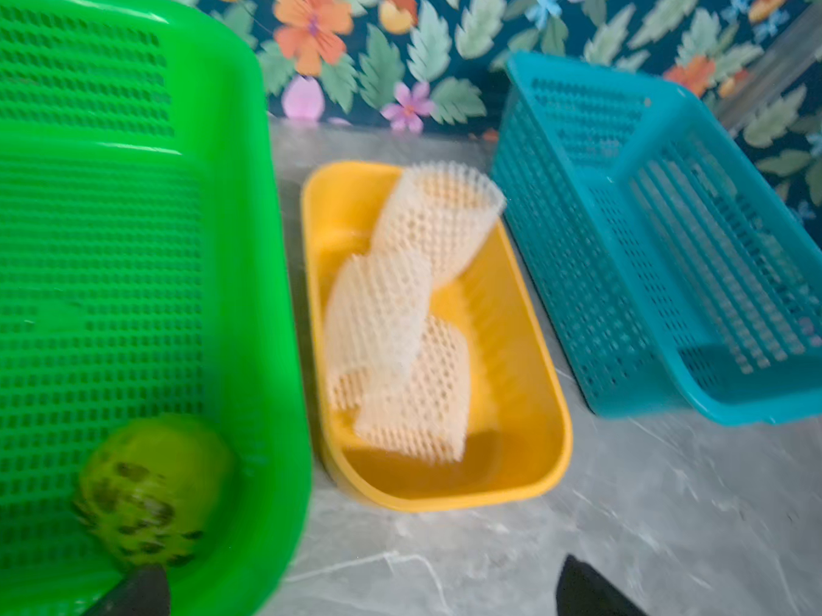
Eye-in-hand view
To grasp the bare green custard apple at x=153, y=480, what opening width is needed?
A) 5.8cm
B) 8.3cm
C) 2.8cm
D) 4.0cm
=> A
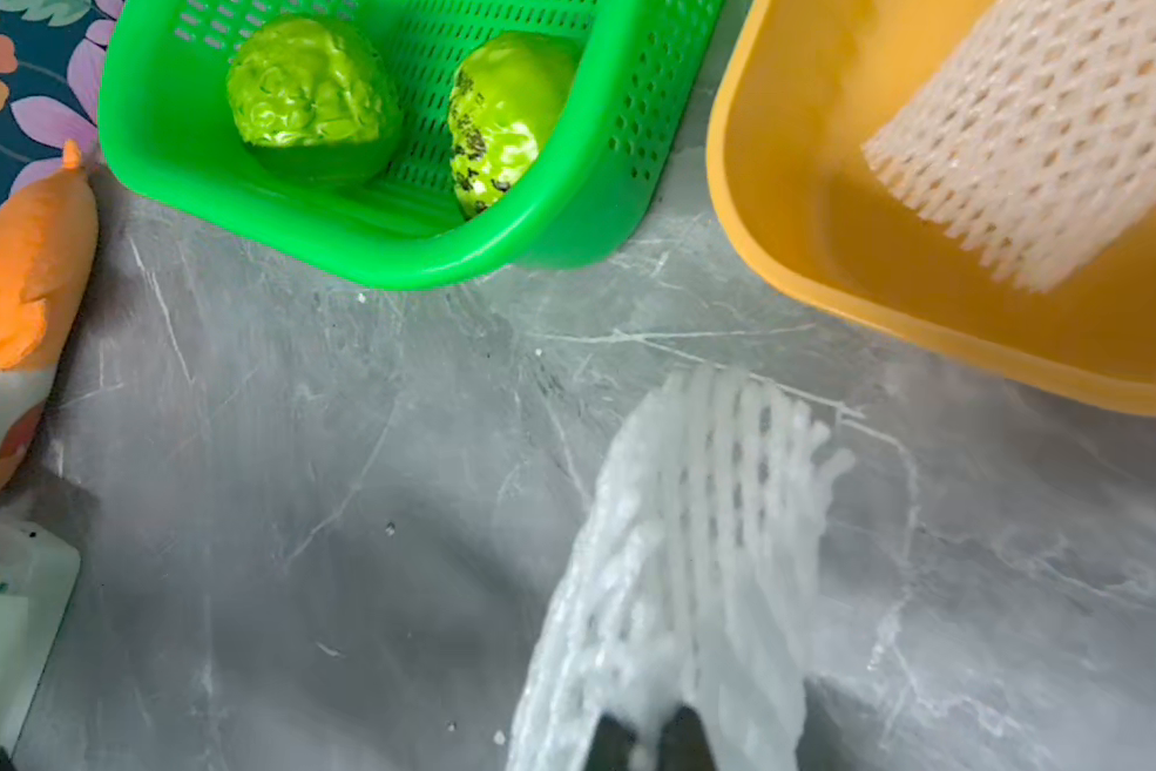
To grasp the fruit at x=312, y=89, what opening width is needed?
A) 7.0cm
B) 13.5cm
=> A
